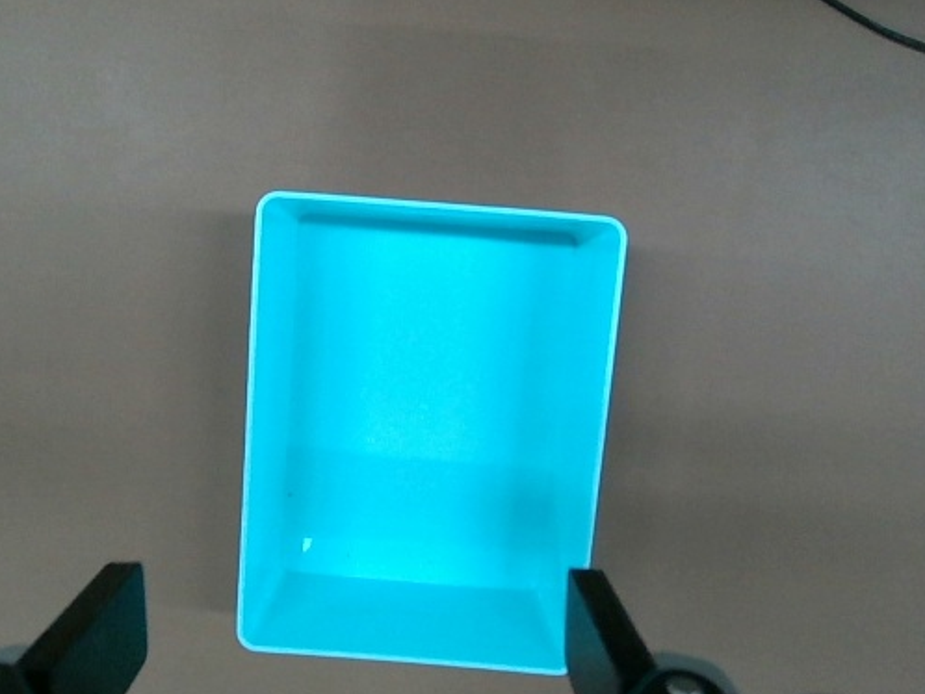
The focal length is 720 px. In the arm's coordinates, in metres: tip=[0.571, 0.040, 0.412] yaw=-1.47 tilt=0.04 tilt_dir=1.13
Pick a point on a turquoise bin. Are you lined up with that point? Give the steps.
Turquoise bin: pixel (431, 346)
Going straight down, the gripper lands at: (409, 346)
Offset right in the image ~ 0.018 m
Offset up in the image ~ 0.001 m
Image right, in the arm's axes = (cos(yaw), sin(yaw)) = (cos(-1.47), sin(-1.47)) = (0.101, -0.995)
Image up, in the arm's axes = (-sin(yaw), cos(yaw)) = (0.995, 0.101)
Move = offset right * image right + offset up * image up = 0.018 * (0.101, -0.995) + 0.001 * (0.995, 0.101) = (0.003, -0.018) m
Target = tip + move = (0.571, 0.040) + (0.003, -0.018) = (0.574, 0.022) m
Distance to move = sqrt(0.003**2 + (-0.018)**2) = 0.018 m
Lined up (within 0.02 m)? 0.018 < 0.02, so yes
